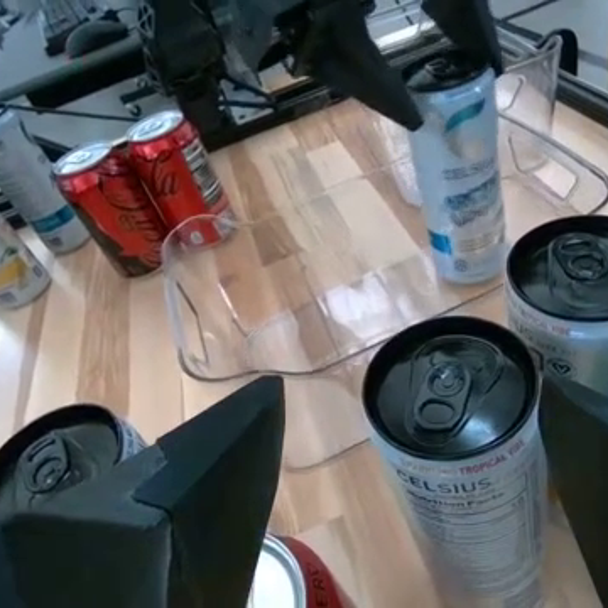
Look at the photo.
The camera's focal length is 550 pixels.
Quick one: is the red can @ [100, 184] under 3.5 cm wide? Return a boolean.
Answer:
false
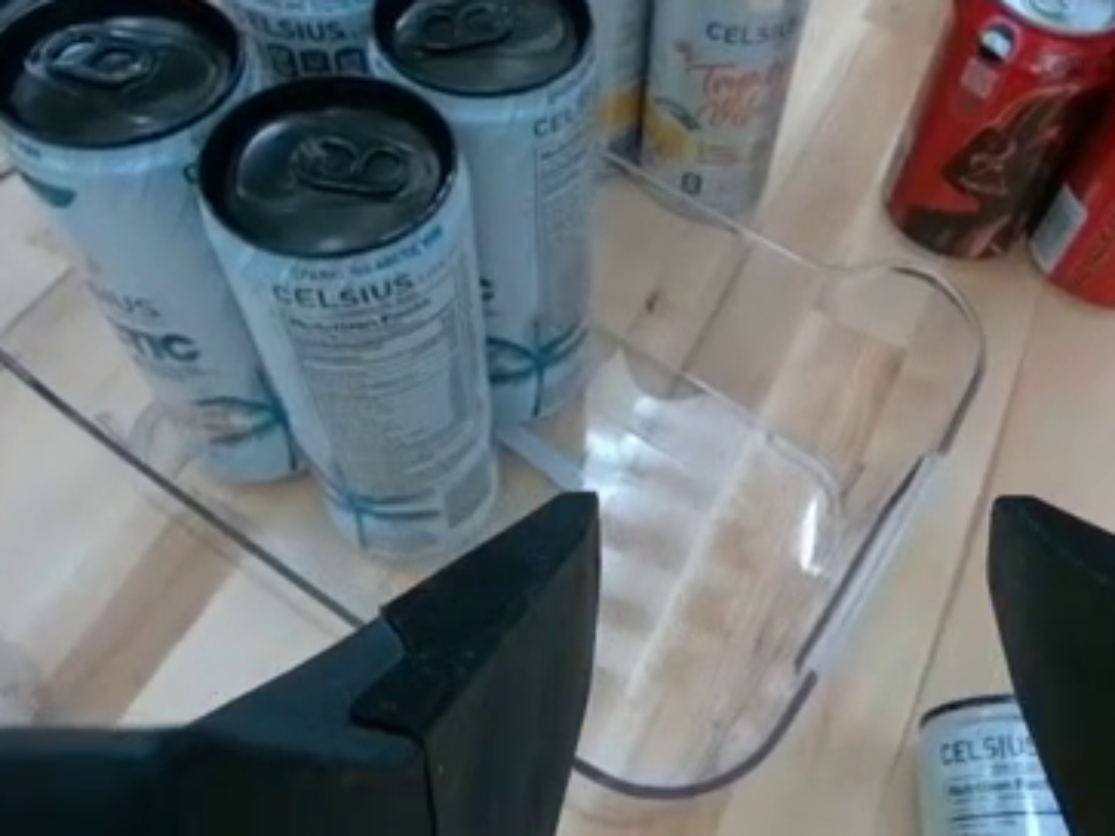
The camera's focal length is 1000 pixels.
Quick one: is the silver-grey soda can @ [330, 173] under 9 cm wide? Return a boolean.
Answer:
true
